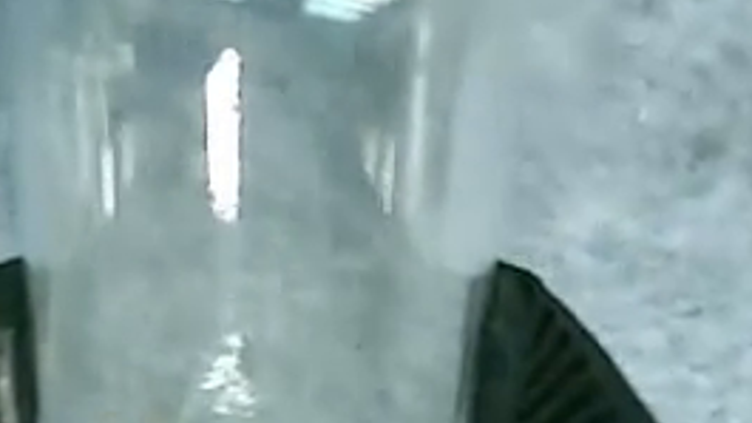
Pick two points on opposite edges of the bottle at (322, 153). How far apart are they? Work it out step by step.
Real span ≈ 4.8 cm
Endpoints: (18, 153), (500, 153)
Span in the image = 500 − 18 = 482 px
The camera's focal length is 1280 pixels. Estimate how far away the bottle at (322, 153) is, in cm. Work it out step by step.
Depth = focal length × real span / span in the image = 1280 × 4.8 / 482 = 12.7 cm
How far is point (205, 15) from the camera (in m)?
0.12
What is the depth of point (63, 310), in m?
0.13
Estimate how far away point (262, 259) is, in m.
0.13
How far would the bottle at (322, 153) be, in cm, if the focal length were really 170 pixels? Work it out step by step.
Depth = focal length × real span / span in the image = 170 × 4.8 / 482 = 1.7 cm
